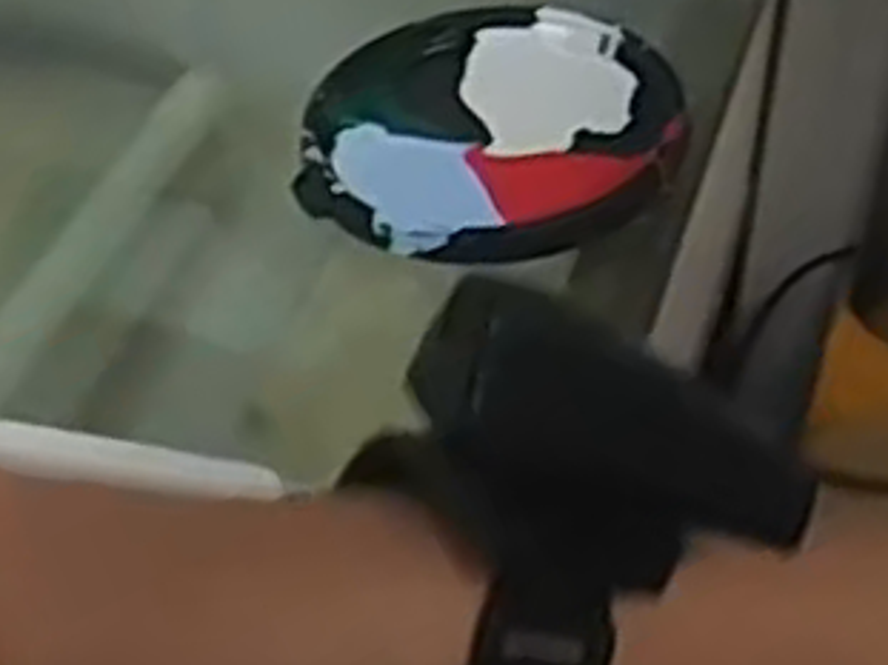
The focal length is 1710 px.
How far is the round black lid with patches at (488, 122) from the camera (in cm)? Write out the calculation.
Edge pixels: (300, 136), (685, 136)
Real span ≈ 12.7 cm
Span in pixels = 685 − 300 = 385 px
Distance = focal length × real span / span in pixels = 1710 × 12.7 / 385 = 56.4 cm
